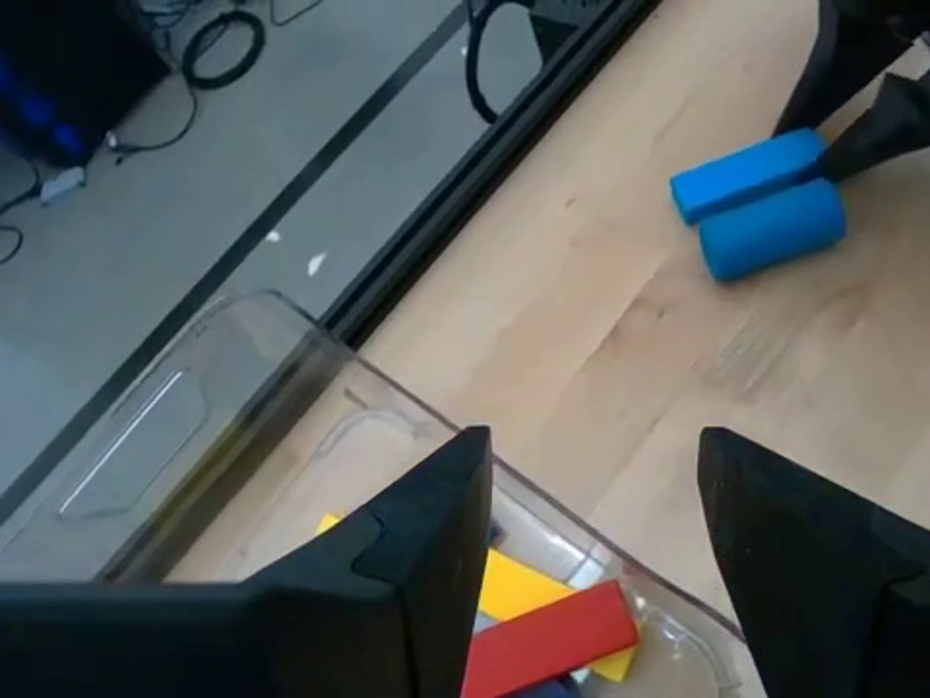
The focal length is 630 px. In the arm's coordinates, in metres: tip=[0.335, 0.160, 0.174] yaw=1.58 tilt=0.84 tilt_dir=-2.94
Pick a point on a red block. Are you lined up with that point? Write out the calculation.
Red block: at (543, 642)
Spot straight below the gripper: (648, 588)
Gap right in the picture ≈ -0.040 m
Gap up in the picture ≈ -0.023 m
Picture right, in the arm's axes = (cos(yaw), sin(yaw)) = (cos(1.58), sin(1.58)) = (-0.009, 1.000)
Picture up, in the arm's axes = (-sin(yaw), cos(yaw)) = (-1.000, -0.009)
Move = gap right × picture right + gap up × picture up = -0.040 × (-0.009, 1.000) + (-0.023) × (-1.000, -0.009) = (0.023, -0.040) m
Target = tip + move = (0.335, 0.160) + (0.023, -0.040) = (0.358, 0.120) m
Length of the move = √(0.023² + (-0.040)²) = 0.046 m
Lined up (within 0.02 m)? 0.046 ≥ 0.02, so no
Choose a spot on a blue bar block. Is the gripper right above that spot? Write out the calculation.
Blue bar block: at (758, 171)
Spot straight below the gripper: (648, 588)
Gap right in the picture ≈ 0.073 m
Gap up in the picture ≈ 0.192 m
Picture right, in the arm's axes = (cos(yaw), sin(yaw)) = (cos(1.58), sin(1.58)) = (-0.009, 1.000)
Picture up, in the arm's axes = (-sin(yaw), cos(yaw)) = (-1.000, -0.009)
Move = gap right × picture right + gap up × picture up = 0.073 × (-0.009, 1.000) + 0.192 × (-1.000, -0.009) = (-0.193, 0.071) m
Target = tip + move = (0.335, 0.160) + (-0.193, 0.071) = (0.142, 0.231) m
Length of the move = √((-0.193)² + 0.071²) = 0.206 m
Lined up (within 0.02 m)? 0.206 ≥ 0.02, so no
